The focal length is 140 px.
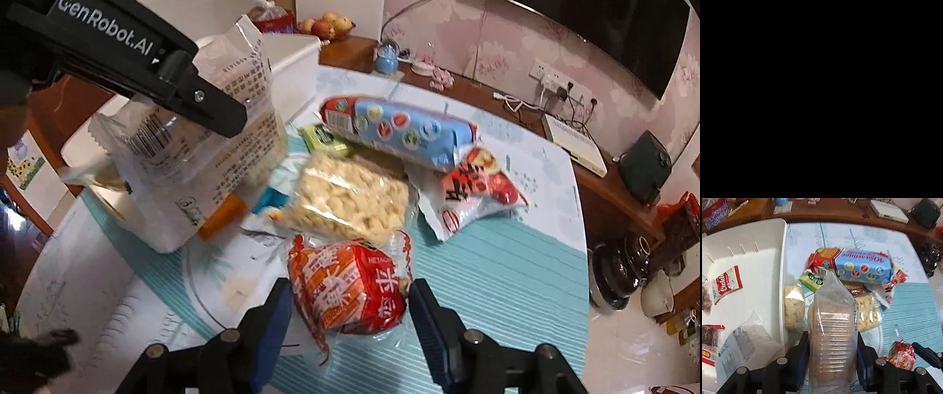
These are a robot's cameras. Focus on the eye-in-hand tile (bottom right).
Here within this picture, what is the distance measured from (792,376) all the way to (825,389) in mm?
29

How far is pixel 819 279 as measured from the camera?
0.275 metres

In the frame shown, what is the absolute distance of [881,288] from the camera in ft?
0.878

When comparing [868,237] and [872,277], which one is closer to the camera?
[872,277]

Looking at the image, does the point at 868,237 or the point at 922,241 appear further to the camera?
the point at 922,241

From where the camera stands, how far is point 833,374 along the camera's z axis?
0.082 metres

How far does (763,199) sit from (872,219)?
0.816 metres

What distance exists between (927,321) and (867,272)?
0.739ft

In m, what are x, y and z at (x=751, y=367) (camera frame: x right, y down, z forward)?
(-0.085, 0.082, 0.131)

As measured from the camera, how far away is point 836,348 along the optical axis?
0.088 m

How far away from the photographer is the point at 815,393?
0.078m

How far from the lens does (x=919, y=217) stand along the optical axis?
3.224 feet

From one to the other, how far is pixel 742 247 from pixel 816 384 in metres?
0.332

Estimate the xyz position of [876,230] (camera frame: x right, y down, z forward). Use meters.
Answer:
(0.170, -0.212, 0.384)

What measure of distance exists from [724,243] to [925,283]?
55.3 centimetres

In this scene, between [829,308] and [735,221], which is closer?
[829,308]

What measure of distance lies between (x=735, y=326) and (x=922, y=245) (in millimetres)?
1569

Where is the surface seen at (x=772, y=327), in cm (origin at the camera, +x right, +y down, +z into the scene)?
(-9.6, 6.0, 24.5)

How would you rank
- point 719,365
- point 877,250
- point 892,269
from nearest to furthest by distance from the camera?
point 719,365 < point 892,269 < point 877,250

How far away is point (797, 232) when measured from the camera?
348 mm

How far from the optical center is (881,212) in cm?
89.3

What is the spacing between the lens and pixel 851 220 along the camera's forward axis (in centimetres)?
89.2

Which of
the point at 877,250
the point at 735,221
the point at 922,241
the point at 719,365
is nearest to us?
the point at 719,365
